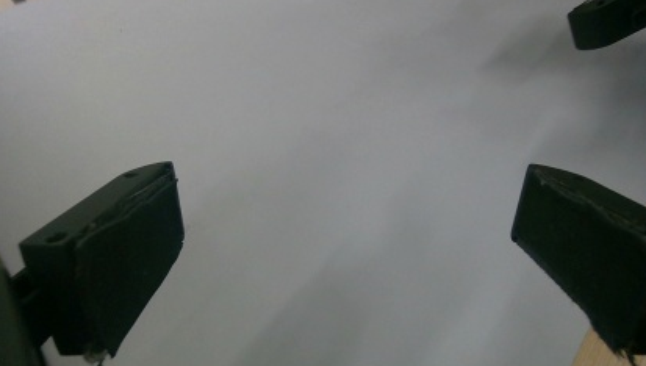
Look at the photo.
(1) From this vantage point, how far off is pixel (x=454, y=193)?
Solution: Maybe 17.8 cm.
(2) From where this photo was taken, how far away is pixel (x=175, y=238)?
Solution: Somewhere near 8.7 cm.
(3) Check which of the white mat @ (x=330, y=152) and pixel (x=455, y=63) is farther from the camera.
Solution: Pixel (x=455, y=63) is further.
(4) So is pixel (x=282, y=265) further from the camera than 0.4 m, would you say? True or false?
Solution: False.
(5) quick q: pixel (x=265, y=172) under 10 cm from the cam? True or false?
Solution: False.
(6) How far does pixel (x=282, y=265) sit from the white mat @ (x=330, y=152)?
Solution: 7.3 cm
